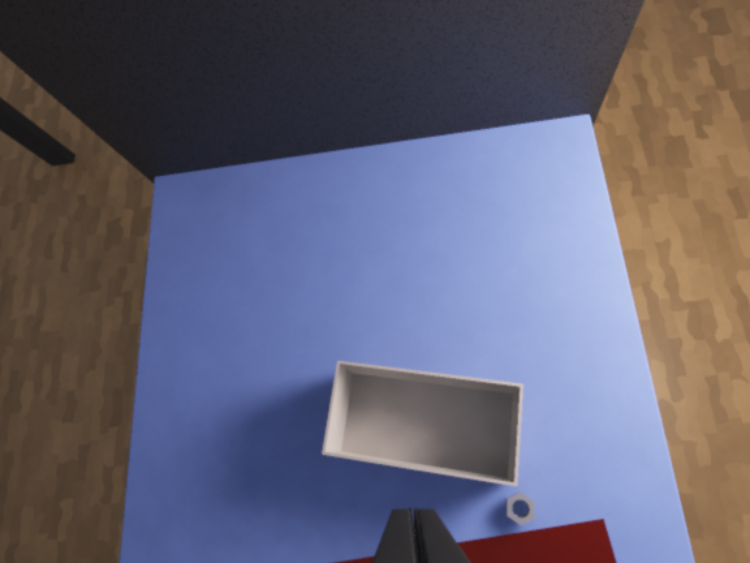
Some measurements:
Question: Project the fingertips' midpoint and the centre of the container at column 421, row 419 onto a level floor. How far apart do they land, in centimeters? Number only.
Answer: 5.0

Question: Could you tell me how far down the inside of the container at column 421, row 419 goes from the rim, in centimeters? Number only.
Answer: 6.8

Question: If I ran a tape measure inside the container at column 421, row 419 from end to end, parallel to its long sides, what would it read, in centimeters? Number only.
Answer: 17.3

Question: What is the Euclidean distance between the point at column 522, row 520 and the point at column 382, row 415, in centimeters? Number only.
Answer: 16.9

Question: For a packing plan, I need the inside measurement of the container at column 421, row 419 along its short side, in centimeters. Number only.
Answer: 8.3

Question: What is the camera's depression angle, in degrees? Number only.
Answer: 70

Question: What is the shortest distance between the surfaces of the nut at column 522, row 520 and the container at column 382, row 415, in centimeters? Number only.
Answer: 1.1

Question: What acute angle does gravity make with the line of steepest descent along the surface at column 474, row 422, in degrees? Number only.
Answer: 90

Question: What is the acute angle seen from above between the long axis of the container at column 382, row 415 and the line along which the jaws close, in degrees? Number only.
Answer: 9

